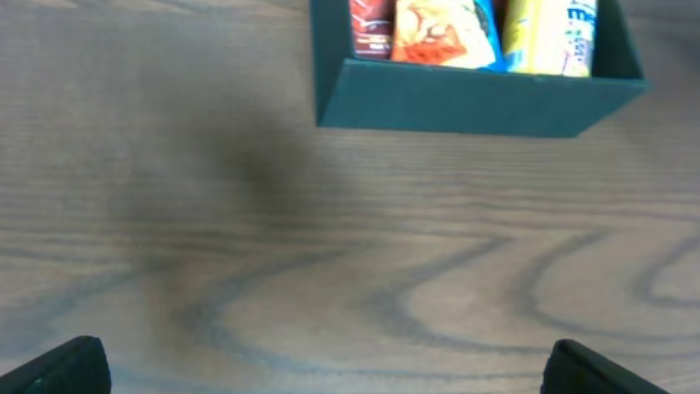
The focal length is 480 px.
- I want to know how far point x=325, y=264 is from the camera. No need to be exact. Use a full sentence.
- The distance between the lens and point x=325, y=264 is 29 centimetres.
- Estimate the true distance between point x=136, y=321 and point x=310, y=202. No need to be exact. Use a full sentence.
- From point x=136, y=321 to point x=310, y=202 it is 12 centimetres.
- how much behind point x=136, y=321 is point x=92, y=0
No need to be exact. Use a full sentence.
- With point x=136, y=321 set to zero depth, point x=92, y=0 sits at 6 centimetres.
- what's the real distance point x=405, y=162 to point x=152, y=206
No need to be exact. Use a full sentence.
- Measured in 3D, the distance from point x=405, y=162 to point x=152, y=206 is 17 centimetres.
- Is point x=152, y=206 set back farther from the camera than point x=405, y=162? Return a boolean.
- false
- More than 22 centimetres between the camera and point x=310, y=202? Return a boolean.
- true
